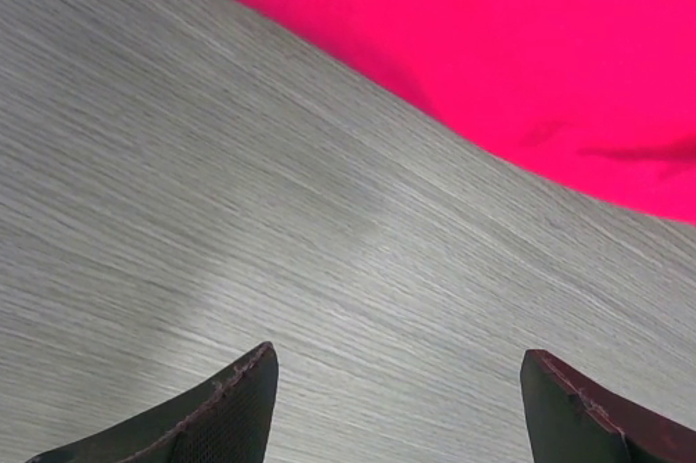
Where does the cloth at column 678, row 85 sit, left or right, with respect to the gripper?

right

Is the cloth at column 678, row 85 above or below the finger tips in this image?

above

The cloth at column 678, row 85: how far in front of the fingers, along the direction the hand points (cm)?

17.4

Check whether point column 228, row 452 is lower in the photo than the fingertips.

yes

